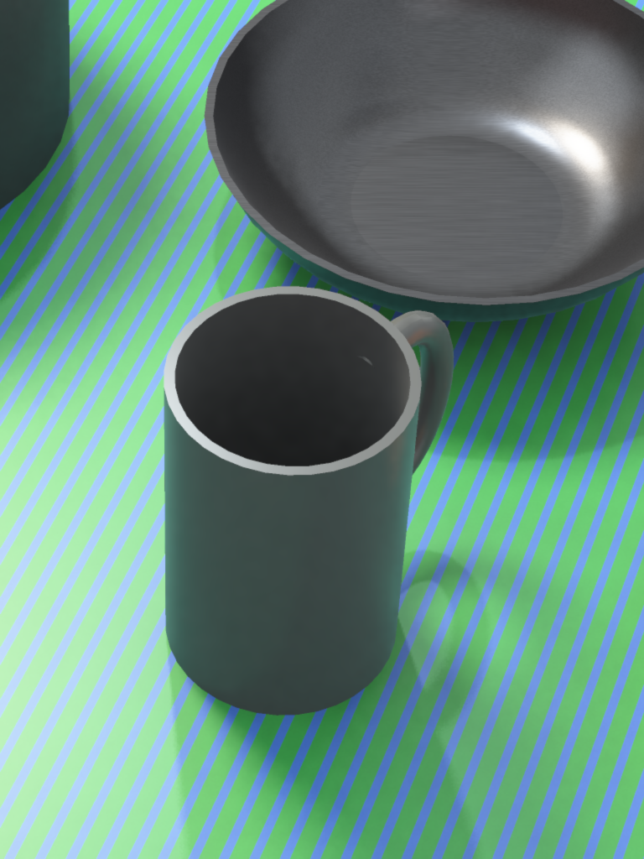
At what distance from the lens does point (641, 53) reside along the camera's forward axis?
92.7cm

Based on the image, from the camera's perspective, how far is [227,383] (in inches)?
29.76

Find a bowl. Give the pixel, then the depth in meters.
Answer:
(441,148), 0.936 meters

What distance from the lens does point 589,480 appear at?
83.9cm

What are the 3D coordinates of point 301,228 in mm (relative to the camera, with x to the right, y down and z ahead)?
(-7, -69, 895)

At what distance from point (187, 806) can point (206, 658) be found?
4.4 cm

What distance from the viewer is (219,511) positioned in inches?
27.99

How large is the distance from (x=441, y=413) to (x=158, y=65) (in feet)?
0.777

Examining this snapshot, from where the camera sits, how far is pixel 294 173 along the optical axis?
91.4cm

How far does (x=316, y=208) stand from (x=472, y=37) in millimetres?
95

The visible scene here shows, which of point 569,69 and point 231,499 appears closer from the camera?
point 231,499

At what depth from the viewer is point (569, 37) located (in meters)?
0.941

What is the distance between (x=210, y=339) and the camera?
2.415ft

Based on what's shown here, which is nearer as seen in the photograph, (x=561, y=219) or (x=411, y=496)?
(x=411, y=496)

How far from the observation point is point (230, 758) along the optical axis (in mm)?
761

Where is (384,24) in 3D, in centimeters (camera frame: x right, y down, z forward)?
(2.3, -14.6, 94.5)

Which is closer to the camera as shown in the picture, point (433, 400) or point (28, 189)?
point (433, 400)

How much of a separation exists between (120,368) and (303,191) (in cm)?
10.0
